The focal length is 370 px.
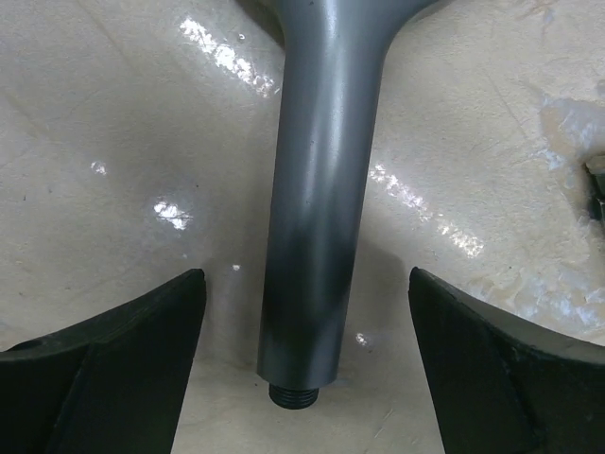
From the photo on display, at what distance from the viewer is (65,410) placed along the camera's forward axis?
63 millimetres

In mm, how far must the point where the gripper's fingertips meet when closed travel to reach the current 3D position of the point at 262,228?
27

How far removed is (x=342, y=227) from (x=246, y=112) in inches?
2.42

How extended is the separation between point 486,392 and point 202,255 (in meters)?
0.113

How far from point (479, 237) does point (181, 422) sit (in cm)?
15.3

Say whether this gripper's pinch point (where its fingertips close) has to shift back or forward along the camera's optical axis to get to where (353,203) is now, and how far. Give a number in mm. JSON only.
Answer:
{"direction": "back", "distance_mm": 26}

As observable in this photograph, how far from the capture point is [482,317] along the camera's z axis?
0.306ft

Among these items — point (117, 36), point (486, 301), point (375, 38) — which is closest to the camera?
point (375, 38)

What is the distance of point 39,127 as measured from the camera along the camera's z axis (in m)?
0.142

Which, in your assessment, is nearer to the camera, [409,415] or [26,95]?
[26,95]

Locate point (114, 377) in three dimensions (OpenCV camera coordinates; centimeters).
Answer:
(-4.1, 3.0, 7.7)

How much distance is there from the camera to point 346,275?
132 mm

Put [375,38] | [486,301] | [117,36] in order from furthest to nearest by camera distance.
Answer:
[486,301], [117,36], [375,38]

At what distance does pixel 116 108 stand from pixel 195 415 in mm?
133

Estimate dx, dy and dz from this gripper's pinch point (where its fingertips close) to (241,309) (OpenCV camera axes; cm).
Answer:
(-2.7, 1.5, 0.8)

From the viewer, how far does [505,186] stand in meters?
0.154

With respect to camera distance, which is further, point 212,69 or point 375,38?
point 212,69

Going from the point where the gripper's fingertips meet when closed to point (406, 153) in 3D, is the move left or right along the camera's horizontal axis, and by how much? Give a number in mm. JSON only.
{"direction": "right", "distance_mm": 40}

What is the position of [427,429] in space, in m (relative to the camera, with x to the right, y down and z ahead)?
(0.055, 0.091, 0.171)

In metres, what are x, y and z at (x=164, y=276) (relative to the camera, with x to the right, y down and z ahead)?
(-0.060, 0.018, 0.153)

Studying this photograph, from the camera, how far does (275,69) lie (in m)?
0.143

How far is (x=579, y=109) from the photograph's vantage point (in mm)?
151

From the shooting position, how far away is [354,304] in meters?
0.159

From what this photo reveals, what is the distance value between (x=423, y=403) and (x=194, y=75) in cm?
17.0

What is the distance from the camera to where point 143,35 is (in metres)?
0.138

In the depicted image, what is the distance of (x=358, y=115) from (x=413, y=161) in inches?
1.71

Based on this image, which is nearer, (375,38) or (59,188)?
(375,38)
